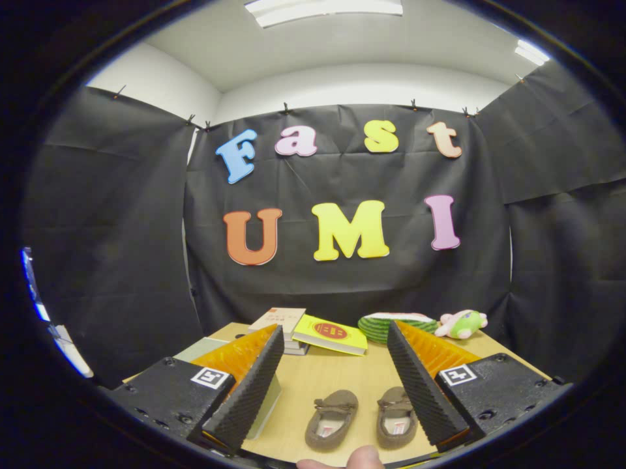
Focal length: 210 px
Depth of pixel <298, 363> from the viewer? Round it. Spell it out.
Fifty-five centimetres.
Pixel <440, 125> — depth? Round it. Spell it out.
Eighty-eight centimetres.
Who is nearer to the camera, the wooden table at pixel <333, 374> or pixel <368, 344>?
The wooden table at pixel <333, 374>.
